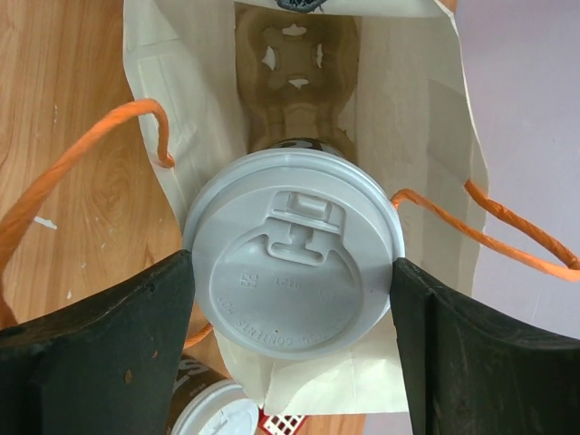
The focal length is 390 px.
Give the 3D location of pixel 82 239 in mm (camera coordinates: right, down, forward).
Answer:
(-170, 18, 325)

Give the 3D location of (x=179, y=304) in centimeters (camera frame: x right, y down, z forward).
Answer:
(-3.7, 2.9, 13.2)

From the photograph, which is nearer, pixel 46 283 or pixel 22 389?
pixel 22 389

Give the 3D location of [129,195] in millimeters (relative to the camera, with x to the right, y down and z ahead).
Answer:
(-139, -19, 343)

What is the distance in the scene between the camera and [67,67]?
0.289m

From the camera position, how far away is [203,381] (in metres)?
0.354

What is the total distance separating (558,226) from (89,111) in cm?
61.8

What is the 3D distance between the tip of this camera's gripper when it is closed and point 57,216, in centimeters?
24.1

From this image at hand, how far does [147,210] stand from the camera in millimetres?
358

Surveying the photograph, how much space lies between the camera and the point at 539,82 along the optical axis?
22.61 inches

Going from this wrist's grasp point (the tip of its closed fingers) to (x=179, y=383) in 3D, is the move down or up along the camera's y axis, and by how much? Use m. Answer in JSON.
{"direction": "down", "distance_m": 0.131}

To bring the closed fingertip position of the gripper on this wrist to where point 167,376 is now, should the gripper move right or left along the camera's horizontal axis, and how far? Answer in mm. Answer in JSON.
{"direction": "left", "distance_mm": 39}

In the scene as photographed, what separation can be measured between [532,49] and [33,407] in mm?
727

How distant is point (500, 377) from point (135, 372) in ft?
0.276

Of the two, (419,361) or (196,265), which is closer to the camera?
(419,361)

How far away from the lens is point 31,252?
301 millimetres

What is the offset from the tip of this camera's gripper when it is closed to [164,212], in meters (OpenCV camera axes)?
(-0.118, -0.022, 0.220)

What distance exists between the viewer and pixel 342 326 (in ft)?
0.483

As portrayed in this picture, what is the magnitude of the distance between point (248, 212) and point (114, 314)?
0.054 metres

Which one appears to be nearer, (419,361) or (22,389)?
(22,389)

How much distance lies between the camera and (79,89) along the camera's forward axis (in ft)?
0.974

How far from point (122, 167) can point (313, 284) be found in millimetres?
252

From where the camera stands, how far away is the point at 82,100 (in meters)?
0.300

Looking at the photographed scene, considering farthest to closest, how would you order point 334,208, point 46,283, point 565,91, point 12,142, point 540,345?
point 565,91 > point 46,283 > point 12,142 > point 334,208 > point 540,345

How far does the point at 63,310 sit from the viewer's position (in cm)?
9.4

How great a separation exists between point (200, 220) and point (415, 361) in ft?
0.273

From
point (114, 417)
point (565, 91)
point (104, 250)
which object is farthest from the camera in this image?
point (565, 91)
